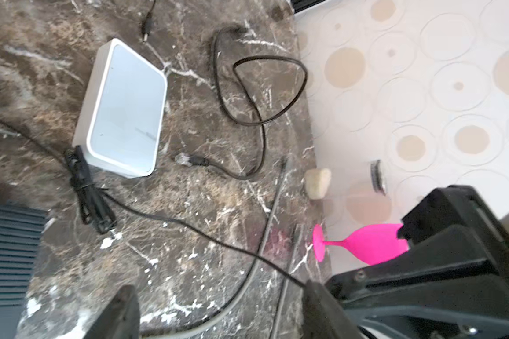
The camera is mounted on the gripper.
**Question:** longest dimension the white box @ column 119, row 125
**Answer:** 105 millimetres

**Question:** Edge to edge, how wide is the white box @ column 119, row 125?
**Answer:** 72 millimetres

